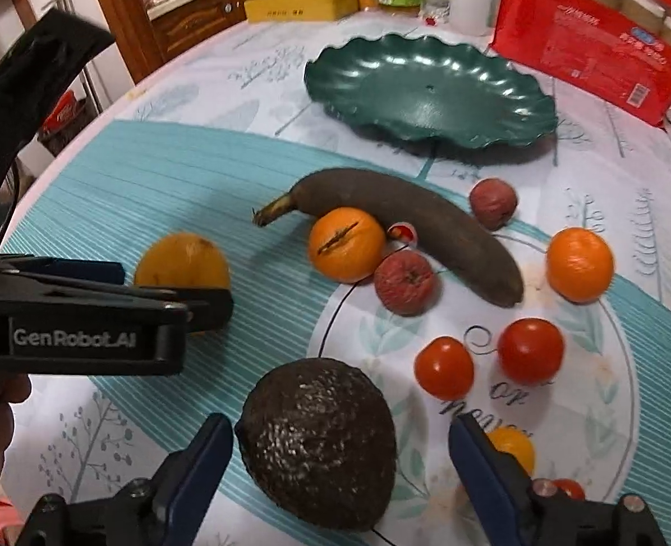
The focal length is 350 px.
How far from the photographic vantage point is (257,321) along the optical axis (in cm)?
18.1

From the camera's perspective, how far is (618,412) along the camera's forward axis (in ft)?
0.442

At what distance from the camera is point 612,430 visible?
13.0 centimetres

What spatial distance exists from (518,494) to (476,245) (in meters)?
0.125

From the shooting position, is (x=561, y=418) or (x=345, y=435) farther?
(x=561, y=418)

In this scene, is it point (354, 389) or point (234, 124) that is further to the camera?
point (234, 124)

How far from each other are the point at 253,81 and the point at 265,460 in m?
0.373

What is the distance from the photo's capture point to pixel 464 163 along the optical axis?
9.38 inches

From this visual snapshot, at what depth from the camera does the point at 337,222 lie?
171 millimetres

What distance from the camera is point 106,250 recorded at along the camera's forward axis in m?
0.224

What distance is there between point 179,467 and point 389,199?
157 mm

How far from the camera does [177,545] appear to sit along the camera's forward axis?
54mm

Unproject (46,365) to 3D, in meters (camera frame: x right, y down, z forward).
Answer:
(-0.076, 0.020, 0.064)

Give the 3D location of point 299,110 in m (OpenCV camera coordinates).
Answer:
(-0.032, -0.150, 0.290)

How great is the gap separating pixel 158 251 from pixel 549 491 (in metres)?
0.181

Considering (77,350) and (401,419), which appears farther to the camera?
(401,419)

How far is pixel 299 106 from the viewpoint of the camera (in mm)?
294

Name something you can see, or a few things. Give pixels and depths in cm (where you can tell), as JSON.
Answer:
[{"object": "avocado", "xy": [319, 444], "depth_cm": 10.0}, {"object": "yellow box", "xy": [299, 3]}, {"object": "white squeeze bottle", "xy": [471, 0]}, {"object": "yellow fruit", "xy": [514, 444]}, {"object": "red carton", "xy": [591, 59]}]
